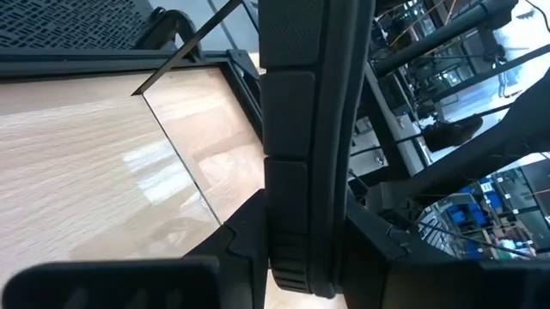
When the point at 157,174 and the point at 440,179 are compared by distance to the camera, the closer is the point at 157,174.
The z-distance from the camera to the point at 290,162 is 77mm.
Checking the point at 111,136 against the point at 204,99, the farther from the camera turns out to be the point at 204,99.
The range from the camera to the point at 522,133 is 337mm.
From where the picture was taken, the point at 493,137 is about 358mm away.
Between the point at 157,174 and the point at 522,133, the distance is 425mm.
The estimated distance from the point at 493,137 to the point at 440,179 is 89mm.
